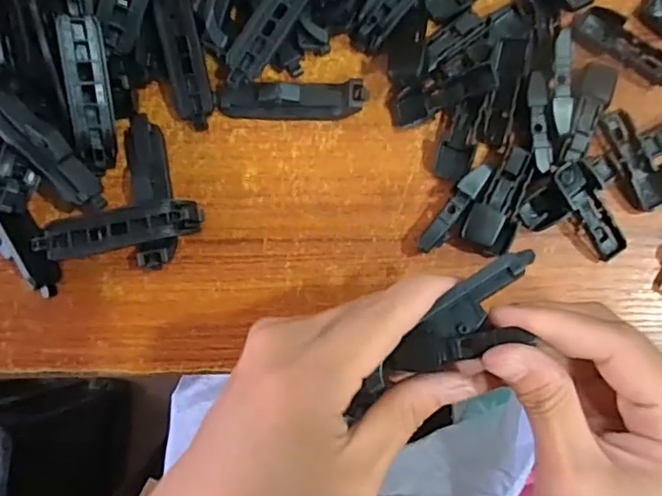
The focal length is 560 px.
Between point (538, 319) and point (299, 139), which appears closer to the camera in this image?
point (538, 319)

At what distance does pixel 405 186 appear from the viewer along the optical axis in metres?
0.278

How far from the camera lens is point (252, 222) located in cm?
27.9

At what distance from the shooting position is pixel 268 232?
0.912 feet

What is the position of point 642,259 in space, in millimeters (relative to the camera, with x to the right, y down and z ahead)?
(151, 6, 268)

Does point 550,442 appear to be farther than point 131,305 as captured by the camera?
No

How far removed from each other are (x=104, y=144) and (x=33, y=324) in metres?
0.095

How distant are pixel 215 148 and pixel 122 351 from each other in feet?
0.357

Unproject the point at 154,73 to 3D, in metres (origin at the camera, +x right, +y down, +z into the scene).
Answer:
(-0.088, -0.087, 0.283)

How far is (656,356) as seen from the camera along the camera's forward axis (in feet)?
0.582

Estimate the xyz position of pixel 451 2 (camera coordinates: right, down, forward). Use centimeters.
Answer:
(6.1, -12.5, 28.4)

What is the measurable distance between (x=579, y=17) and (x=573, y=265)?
12.4 centimetres

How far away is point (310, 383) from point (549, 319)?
0.272 ft

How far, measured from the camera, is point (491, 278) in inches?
7.79

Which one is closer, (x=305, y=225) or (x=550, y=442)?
(x=550, y=442)

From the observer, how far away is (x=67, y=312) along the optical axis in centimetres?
27.9

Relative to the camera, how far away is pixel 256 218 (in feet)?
0.914

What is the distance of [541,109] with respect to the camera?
0.860 ft

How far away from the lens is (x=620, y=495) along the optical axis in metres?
0.176

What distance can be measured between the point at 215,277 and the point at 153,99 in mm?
97

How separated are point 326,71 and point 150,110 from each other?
3.57 inches
